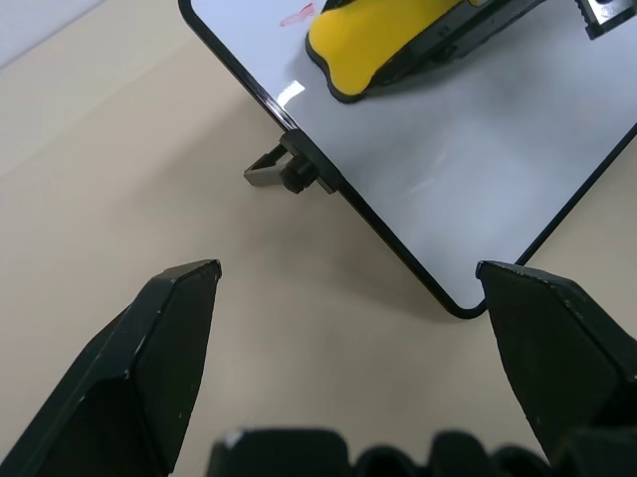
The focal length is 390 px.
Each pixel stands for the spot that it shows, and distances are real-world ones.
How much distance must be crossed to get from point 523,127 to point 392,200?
76mm

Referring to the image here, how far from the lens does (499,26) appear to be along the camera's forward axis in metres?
0.143

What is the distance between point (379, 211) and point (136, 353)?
129 mm

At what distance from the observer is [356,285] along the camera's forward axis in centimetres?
20.4

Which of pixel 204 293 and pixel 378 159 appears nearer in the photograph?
pixel 204 293

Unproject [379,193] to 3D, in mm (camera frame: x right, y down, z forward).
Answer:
(27, -21, 173)

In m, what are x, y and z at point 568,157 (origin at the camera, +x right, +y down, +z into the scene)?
(0.124, -0.041, 0.192)

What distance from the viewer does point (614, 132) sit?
199 millimetres

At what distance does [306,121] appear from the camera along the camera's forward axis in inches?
6.59

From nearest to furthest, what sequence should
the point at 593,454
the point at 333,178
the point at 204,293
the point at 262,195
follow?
the point at 593,454 < the point at 204,293 < the point at 333,178 < the point at 262,195

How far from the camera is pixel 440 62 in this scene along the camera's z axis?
14.8cm

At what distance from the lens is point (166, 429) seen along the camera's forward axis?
0.223 ft

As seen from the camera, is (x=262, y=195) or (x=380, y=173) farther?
(x=262, y=195)

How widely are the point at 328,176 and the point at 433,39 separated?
0.210 feet

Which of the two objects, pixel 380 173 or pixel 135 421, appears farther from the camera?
pixel 380 173

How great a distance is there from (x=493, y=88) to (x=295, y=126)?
0.097m

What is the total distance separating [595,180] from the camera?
19.4cm

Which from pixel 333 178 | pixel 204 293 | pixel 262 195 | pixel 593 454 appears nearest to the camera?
pixel 593 454

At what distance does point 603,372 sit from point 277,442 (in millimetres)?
52

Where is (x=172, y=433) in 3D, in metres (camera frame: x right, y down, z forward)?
(-0.026, 0.035, 0.070)

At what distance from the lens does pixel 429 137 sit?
17.8 cm

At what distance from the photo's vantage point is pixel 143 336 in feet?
0.207

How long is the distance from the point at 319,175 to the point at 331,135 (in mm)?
19
